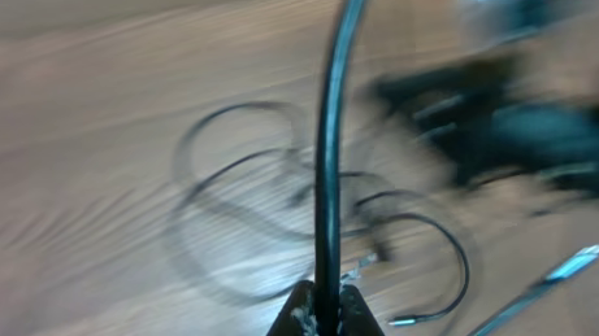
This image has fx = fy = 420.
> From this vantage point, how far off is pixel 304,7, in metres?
approx. 0.635 metres
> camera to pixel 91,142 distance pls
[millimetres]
approx. 518 millimetres
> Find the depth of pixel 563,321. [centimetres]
approx. 48.6 centimetres
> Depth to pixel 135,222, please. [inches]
approx. 19.1 inches
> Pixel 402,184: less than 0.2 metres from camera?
no
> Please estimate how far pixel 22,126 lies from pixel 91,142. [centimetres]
approx. 8.1 centimetres
